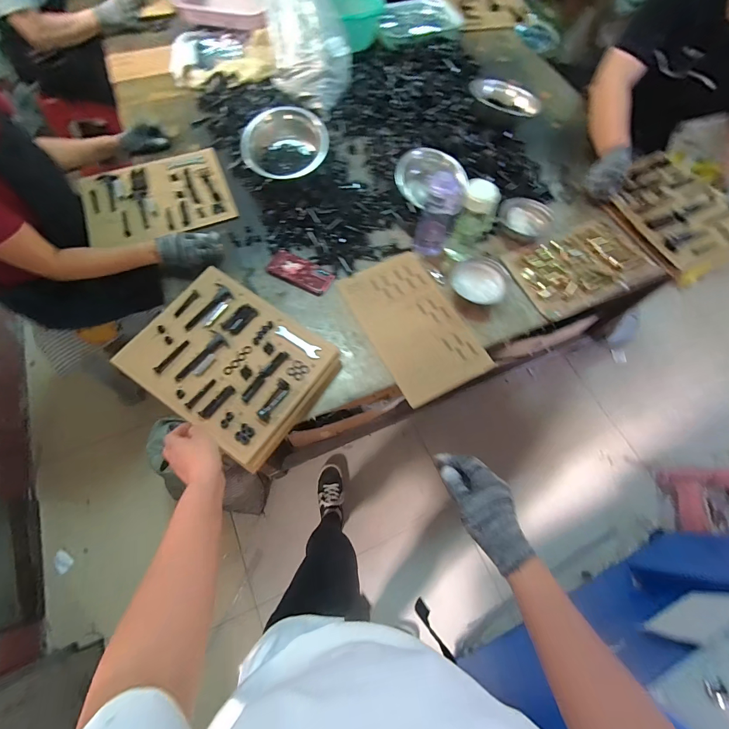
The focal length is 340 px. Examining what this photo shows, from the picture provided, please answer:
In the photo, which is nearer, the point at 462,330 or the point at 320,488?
the point at 462,330

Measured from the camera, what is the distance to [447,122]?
3.780 feet

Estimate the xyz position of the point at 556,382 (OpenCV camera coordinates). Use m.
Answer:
(0.886, 0.082, 1.580)

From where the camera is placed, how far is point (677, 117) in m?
1.263

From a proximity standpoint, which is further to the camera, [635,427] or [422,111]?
[635,427]

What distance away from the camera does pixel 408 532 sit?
4.316 feet

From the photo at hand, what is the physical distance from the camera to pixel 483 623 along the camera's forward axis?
1.244m

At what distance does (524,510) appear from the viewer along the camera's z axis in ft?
4.793

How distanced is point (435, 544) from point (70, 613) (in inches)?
52.99

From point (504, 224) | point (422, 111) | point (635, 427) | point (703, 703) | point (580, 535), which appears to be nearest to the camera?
point (703, 703)

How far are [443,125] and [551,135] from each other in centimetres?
42.4

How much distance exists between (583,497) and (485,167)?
4.513 feet

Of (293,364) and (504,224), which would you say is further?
(504,224)

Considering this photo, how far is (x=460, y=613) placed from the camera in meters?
1.262

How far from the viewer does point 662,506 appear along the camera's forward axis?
1.454 metres

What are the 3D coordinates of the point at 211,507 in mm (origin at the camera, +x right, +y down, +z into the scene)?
(-204, 191, 456)

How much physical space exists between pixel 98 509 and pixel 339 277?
54.39 inches

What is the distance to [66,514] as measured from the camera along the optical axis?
1344 mm

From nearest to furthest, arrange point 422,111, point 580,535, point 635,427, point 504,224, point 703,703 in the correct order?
point 703,703
point 504,224
point 422,111
point 580,535
point 635,427

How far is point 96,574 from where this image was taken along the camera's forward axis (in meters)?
1.291

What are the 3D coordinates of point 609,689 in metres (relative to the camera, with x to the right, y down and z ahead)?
(0.241, 0.320, 0.337)

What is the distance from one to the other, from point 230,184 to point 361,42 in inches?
37.22

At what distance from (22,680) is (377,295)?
55.23 inches
